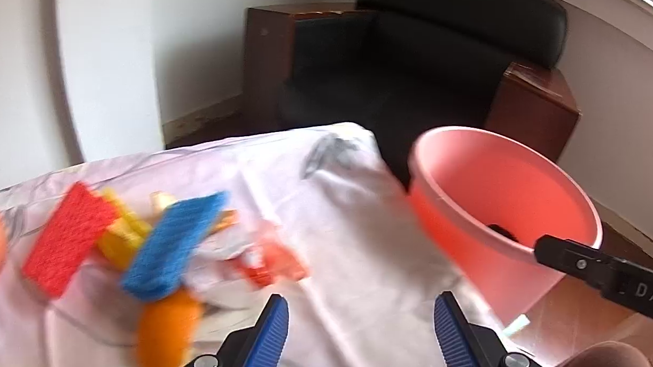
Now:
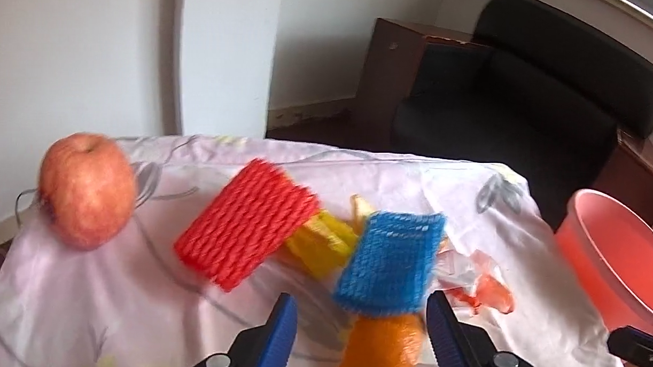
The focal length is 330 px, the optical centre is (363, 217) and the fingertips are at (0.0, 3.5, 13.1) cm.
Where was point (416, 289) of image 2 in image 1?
[170, 269]
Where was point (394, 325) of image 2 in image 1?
[167, 306]
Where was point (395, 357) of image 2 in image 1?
[167, 336]
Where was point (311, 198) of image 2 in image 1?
[109, 205]
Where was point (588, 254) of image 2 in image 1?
[429, 194]
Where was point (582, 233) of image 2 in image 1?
[418, 173]
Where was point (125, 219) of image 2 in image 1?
[1, 258]
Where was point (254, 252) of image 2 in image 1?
[67, 262]
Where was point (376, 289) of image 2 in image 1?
[147, 275]
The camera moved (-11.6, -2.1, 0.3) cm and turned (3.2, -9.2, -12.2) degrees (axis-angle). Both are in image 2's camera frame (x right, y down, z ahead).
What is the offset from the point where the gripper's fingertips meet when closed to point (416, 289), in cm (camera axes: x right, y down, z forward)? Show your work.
Match in image 1: (170, 269)
Lens distortion: too large to triangulate
Depth by eye ~ 17.7 cm
Right of the camera = (x - centre x) * depth / focal length = (416 - 363) * 17.7 / 330 = 2.8 cm
Down from the camera = (y - centre y) * depth / focal length = (289 - 217) * 17.7 / 330 = 3.9 cm
Offset = (right, down, depth) - fingertips = (2.8, 3.9, 17.7) - (0.0, 3.5, 13.1) = (2.8, 0.4, 4.6) cm
Between the fingers? no
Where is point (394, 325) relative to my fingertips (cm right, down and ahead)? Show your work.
Match in image 1: (167, 306)
Lens distortion: too large to triangulate
Depth by eye ~ 18.1 cm
Right of the camera ~ 1.7 cm
Down from the camera ~ 6.2 cm
Offset = (right, down, depth) - fingertips = (1.7, 6.2, 18.1) - (0.0, 3.5, 13.1) = (1.7, 2.7, 5.0) cm
Between the fingers? no
